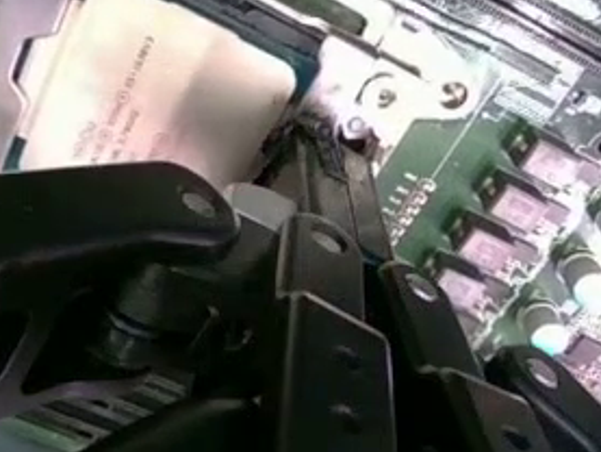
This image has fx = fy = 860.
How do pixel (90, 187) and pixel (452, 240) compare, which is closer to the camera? pixel (90, 187)
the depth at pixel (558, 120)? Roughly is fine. about 164 mm
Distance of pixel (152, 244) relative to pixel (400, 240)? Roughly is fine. about 81 mm
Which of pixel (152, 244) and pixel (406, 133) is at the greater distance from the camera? pixel (406, 133)
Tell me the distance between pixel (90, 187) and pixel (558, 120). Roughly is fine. about 96 mm
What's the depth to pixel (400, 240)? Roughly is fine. about 176 mm
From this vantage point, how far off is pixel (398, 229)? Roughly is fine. about 175 mm
